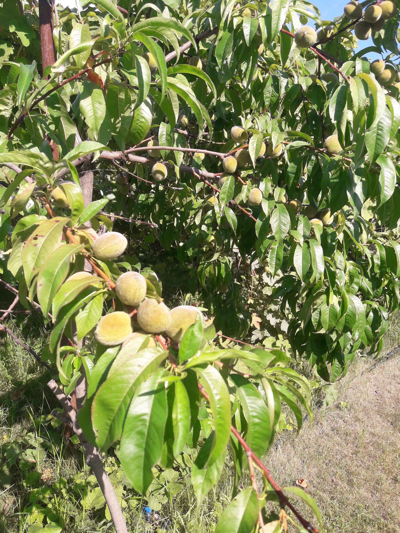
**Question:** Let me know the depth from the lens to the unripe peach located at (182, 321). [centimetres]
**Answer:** About 50.2 cm.

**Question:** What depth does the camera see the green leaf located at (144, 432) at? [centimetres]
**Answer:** About 39.7 cm.

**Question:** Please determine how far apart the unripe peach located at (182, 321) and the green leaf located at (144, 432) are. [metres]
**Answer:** About 0.137 m.

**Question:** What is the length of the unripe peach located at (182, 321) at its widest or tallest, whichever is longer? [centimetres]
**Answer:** About 4.3 cm.

